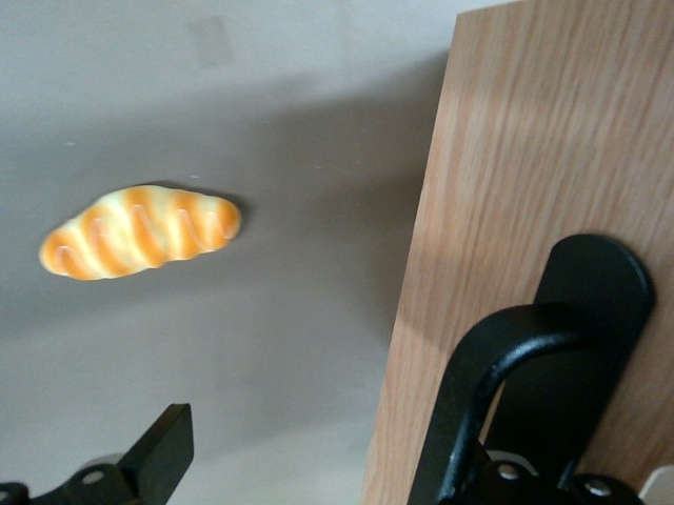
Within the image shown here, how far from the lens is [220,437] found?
1.402 ft

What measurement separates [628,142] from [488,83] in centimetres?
6.2

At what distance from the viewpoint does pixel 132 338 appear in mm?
354

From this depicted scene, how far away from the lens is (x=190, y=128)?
29.9cm

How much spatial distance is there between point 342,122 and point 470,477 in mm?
278

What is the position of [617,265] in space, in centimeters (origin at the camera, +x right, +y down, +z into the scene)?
(7.2, 0.2, 10.5)

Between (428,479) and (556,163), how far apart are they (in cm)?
10.7

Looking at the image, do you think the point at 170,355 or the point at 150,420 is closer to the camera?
the point at 170,355

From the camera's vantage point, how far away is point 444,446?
0.121m

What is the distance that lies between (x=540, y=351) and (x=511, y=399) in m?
0.032

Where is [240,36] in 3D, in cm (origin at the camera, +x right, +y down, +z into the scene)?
(-7.0, -15.6, 28.4)

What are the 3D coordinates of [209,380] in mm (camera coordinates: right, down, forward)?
(-127, 118, 394)

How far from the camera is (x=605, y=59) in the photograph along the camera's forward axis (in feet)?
0.369

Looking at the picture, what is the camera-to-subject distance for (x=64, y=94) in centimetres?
27.0

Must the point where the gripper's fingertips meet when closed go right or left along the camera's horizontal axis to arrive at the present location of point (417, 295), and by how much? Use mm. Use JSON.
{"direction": "right", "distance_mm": 49}

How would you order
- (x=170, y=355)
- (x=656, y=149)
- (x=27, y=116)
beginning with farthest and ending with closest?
(x=170, y=355) → (x=27, y=116) → (x=656, y=149)

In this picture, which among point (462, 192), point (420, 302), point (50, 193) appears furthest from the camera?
point (50, 193)

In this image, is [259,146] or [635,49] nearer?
[635,49]

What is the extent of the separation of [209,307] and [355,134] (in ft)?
0.644

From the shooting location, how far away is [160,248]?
29.3 centimetres

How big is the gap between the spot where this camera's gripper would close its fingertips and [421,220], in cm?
9.1

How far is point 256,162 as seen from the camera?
0.322m

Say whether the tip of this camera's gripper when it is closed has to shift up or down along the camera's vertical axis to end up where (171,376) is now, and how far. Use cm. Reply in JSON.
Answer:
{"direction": "down", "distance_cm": 5.8}

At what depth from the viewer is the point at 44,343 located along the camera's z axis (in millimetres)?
335

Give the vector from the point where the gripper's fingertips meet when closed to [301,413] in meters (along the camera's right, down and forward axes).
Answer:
(-0.030, 0.118, 0.282)

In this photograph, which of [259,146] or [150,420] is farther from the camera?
[150,420]

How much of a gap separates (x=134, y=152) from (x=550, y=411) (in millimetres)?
301
